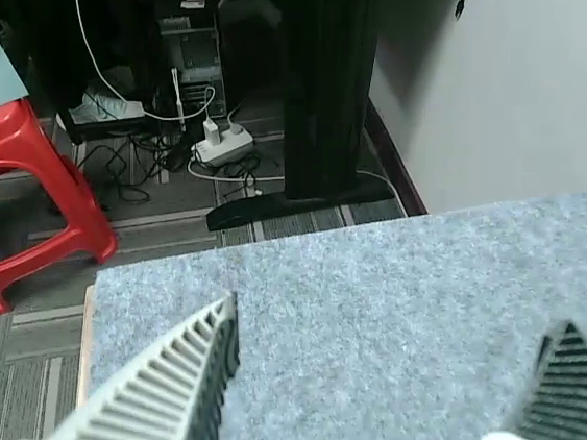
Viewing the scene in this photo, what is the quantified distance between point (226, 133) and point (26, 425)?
865 mm

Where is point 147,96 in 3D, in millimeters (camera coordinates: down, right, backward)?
(-354, -418, -1347)

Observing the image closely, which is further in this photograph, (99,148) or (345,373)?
(99,148)

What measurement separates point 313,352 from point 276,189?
1.041 meters

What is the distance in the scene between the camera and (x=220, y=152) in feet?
4.408

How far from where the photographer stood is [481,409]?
31.6cm

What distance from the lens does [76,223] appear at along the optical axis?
1053mm

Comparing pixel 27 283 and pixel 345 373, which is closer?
pixel 345 373

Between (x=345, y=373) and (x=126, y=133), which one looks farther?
(x=126, y=133)

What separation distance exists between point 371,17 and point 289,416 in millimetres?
784

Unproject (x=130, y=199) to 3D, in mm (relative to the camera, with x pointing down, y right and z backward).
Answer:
(-57, -453, -1308)

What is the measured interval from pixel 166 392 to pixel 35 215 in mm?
1385

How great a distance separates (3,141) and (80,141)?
1.756 feet

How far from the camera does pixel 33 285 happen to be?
112.3 cm

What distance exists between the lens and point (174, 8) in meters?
1.241

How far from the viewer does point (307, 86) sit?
1.007 metres

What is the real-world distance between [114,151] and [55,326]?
1.763 ft

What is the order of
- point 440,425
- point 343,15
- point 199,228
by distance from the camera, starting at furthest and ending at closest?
point 199,228 → point 343,15 → point 440,425

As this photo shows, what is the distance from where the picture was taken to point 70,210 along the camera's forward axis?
40.17 inches

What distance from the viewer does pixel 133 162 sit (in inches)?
53.84

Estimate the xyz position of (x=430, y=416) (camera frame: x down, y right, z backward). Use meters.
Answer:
(0.128, 0.089, -0.313)

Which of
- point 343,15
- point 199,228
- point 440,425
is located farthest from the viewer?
point 199,228

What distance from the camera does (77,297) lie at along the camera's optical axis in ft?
3.662
